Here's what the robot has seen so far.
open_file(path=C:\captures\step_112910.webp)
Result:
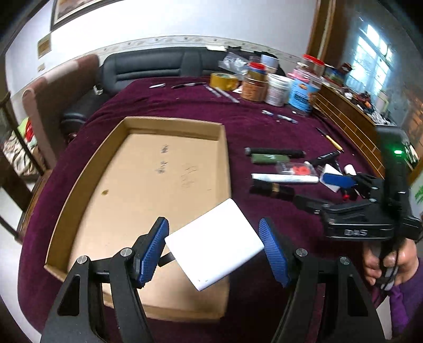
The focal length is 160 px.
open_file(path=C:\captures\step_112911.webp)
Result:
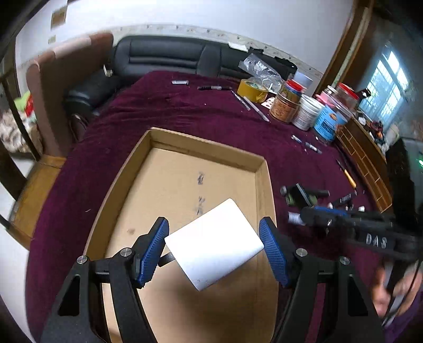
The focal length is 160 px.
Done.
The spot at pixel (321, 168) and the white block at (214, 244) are 409 millimetres apart.
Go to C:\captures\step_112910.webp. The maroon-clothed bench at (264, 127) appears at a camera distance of 378 millimetres.
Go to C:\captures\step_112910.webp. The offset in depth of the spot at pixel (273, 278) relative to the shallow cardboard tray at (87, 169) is -32 millimetres.
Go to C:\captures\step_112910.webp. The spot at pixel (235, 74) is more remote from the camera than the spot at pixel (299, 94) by 753 millimetres.
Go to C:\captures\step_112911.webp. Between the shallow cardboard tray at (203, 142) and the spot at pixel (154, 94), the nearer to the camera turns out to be the shallow cardboard tray at (203, 142).
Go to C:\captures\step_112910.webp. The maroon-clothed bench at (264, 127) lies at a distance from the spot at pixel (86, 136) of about 430 millimetres.
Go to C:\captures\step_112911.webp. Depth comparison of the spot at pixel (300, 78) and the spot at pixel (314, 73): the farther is the spot at pixel (314, 73).
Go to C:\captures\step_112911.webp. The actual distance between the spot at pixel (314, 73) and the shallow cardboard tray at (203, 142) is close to 1939 millimetres.
